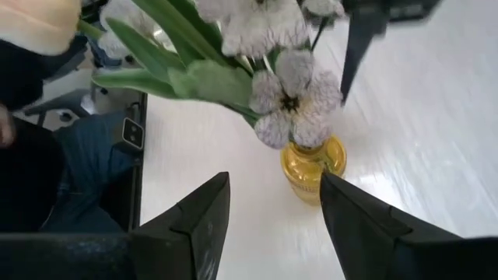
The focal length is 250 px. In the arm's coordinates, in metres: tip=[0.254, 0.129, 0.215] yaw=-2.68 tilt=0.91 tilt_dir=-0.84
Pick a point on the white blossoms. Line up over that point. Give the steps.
White blossoms: at (292, 96)
Spot straight below the gripper: (323, 243)
Offset right in the picture ~ 0.013 m, after correcting for the viewing angle (in raw pixels, the point is left of the landing spot)
Offset up in the picture ~ 0.022 m
Picture right, in the arm's axes = (cos(yaw), sin(yaw)) = (cos(-2.68), sin(-2.68)) = (-0.895, -0.445)
Picture up, in the arm's axes = (-sin(yaw), cos(yaw)) = (0.445, -0.895)
Move = offset right * picture right + offset up * picture up = 0.013 * (-0.895, -0.445) + 0.022 * (0.445, -0.895) = (-0.002, -0.025) m
Target = tip + move = (0.254, 0.129) + (-0.002, -0.025) = (0.252, 0.104) m
Distance to move = sqrt((-0.002)**2 + (-0.025)**2) = 0.025 m
Lined up already (within 0.02 m)? 0.025 >= 0.02, so no
